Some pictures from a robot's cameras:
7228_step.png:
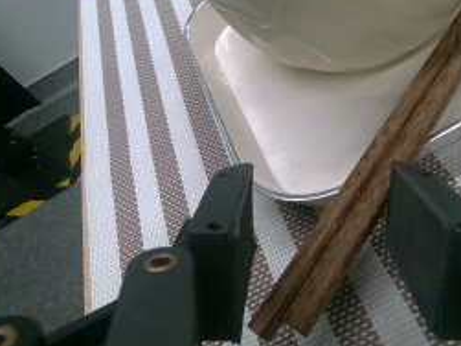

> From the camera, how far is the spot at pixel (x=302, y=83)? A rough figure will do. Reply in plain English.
About 172 mm.
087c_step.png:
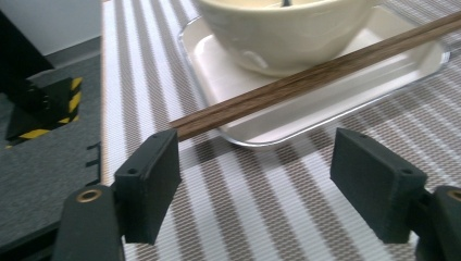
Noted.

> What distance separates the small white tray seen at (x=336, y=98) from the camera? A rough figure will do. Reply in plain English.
Estimated at 154 mm.
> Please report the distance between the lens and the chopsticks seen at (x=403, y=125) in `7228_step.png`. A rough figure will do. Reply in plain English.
The camera is 105 mm from the chopsticks seen at (x=403, y=125) in `7228_step.png`.
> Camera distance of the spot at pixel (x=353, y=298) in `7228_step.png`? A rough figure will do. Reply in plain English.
Depth: 117 mm.
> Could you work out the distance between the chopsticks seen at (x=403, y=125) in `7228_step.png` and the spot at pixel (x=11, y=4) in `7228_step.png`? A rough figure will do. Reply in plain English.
My estimate is 1463 mm.
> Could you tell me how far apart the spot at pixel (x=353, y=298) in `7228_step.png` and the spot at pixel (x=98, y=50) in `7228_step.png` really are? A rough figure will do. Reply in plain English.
Best guess: 238 mm.
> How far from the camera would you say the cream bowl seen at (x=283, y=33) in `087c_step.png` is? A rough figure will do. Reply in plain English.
I'd estimate 119 mm.
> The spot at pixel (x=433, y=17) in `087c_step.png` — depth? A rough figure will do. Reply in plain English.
Roughly 187 mm.
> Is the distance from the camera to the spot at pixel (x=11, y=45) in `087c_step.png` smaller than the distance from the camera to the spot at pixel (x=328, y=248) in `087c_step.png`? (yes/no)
No.
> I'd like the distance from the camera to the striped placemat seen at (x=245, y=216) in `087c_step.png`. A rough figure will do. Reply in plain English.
The depth is 124 mm.
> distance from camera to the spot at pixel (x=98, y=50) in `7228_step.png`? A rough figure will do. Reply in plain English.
Close to 280 mm.
